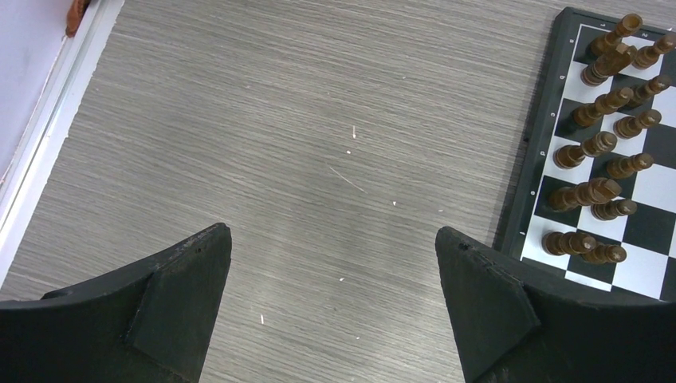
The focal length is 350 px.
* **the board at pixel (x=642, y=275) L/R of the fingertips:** right
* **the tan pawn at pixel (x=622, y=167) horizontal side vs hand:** right
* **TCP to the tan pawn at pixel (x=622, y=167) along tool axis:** 86 mm
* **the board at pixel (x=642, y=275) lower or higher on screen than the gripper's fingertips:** lower
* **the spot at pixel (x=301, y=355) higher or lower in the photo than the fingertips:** lower
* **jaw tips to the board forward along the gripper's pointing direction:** 27 mm
